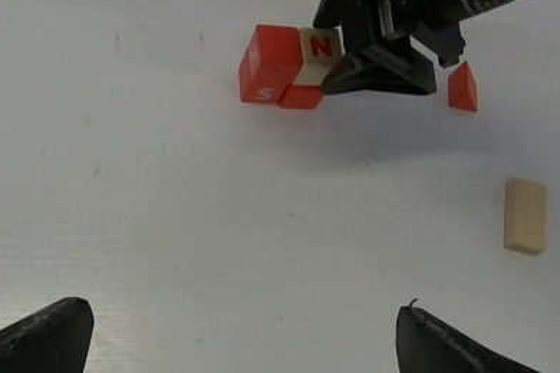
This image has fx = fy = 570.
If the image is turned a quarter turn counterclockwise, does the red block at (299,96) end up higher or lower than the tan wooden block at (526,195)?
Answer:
lower
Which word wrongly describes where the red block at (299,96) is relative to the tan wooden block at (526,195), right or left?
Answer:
right
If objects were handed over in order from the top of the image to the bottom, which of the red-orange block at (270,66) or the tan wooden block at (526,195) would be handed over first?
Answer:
the red-orange block
